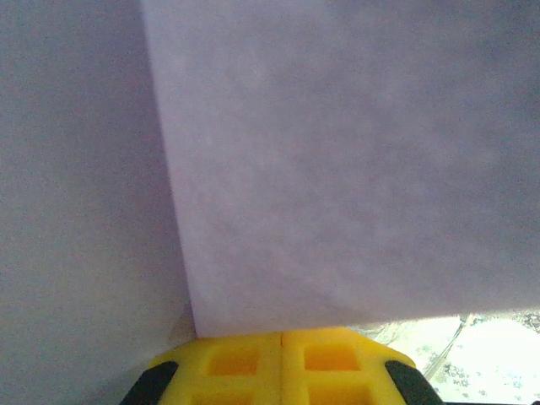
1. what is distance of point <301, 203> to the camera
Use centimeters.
6.1 centimeters.
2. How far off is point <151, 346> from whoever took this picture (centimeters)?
6.4 centimeters.
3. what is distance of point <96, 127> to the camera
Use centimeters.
4.1 centimeters.
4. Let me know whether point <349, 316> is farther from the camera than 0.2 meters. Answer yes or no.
No.
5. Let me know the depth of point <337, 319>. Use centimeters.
7.1 centimeters.
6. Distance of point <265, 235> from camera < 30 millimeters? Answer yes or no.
No.
